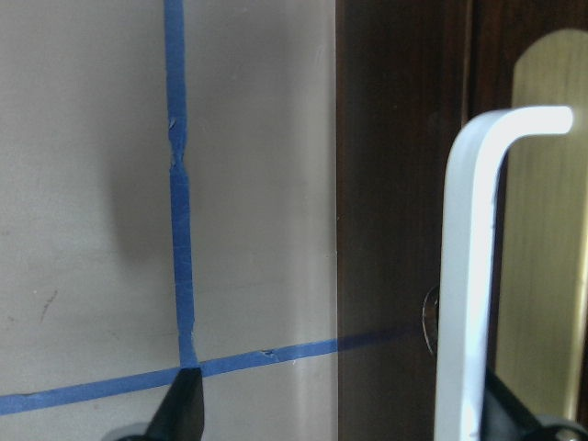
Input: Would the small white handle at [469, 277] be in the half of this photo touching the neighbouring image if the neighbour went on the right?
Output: yes
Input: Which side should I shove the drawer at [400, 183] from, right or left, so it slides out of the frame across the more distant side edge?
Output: right
